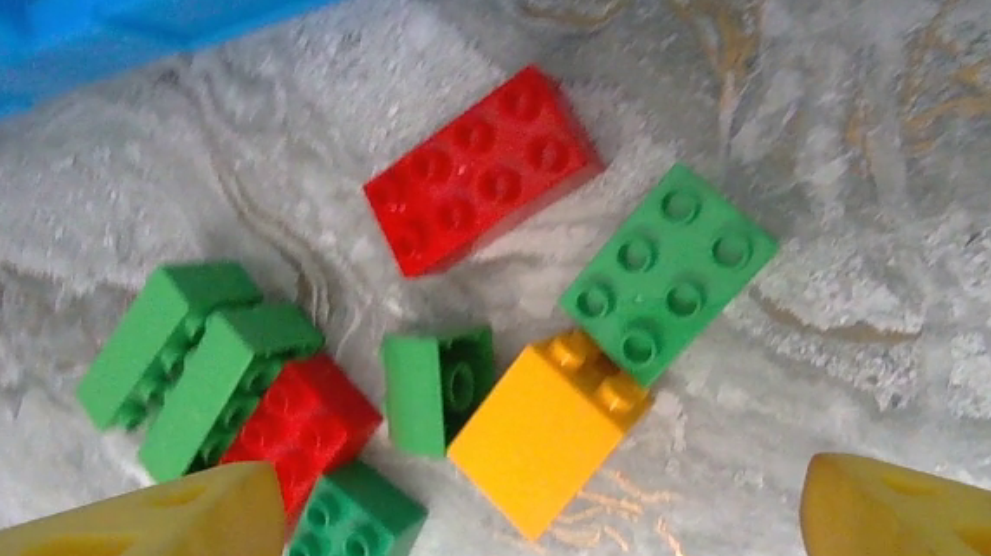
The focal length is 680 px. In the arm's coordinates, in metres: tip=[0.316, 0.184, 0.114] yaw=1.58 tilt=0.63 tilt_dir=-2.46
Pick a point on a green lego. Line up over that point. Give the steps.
Green lego: pixel (681, 257)
Going straight down, the gripper lands at: (691, 379)
Gap right in the image ≈ 0.002 m
Gap up in the image ≈ 0.033 m
Image right, in the arm's axes = (cos(yaw), sin(yaw)) = (cos(1.58), sin(1.58)) = (-0.009, 1.000)
Image up, in the arm's axes = (-sin(yaw), cos(yaw)) = (-1.000, -0.009)
Move = gap right * image right + gap up * image up = 0.002 * (-0.009, 1.000) + 0.033 * (-1.000, -0.009) = (-0.033, 0.002) m
New position = tip + move = (0.316, 0.184) + (-0.033, 0.002) = (0.283, 0.186) m
Length of the move = sqrt((-0.033)^2 + 0.002^2) = 0.033 m
Already lined up (within 0.02 m)? 0.033 >= 0.02, so no
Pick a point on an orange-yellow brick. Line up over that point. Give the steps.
Orange-yellow brick: pixel (562, 407)
Going straight down, the gripper lands at: (691, 379)
Gap right in the image ≈ -0.025 m
Gap up in the image ≈ -0.003 m
Image right, in the arm's axes = (cos(yaw), sin(yaw)) = (cos(1.58), sin(1.58)) = (-0.009, 1.000)
Image up, in the arm's axes = (-sin(yaw), cos(yaw)) = (-1.000, -0.009)
Move = gap right * image right + gap up * image up = -0.025 * (-0.009, 1.000) + (-0.003) * (-1.000, -0.009) = (0.003, -0.025) m
New position = tip + move = (0.316, 0.184) + (0.003, -0.025) = (0.319, 0.159) m
Length of the move = sqrt(0.003^2 + (-0.025)^2) = 0.025 m
Already lined up (within 0.02 m)? 0.025 >= 0.02, so no
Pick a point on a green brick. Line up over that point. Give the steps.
Green brick: pixel (136, 369)
Going straight down, the gripper lands at: (691, 379)
Gap right in the image ≈ -0.175 m
Gap up in the image ≈ -0.001 m
Image right, in the arm's axes = (cos(yaw), sin(yaw)) = (cos(1.58), sin(1.58)) = (-0.009, 1.000)
Image up, in the arm's axes = (-sin(yaw), cos(yaw)) = (-1.000, -0.009)
Move = gap right * image right + gap up * image up = -0.175 * (-0.009, 1.000) + (-0.001) * (-1.000, -0.009) = (0.003, -0.175) m
New position = tip + move = (0.316, 0.184) + (0.003, -0.175) = (0.319, 0.009) m
Length of the move = sqrt(0.003^2 + (-0.175)^2) = 0.175 m
Already lined up (within 0.02 m)? 0.175 >= 0.02, so no
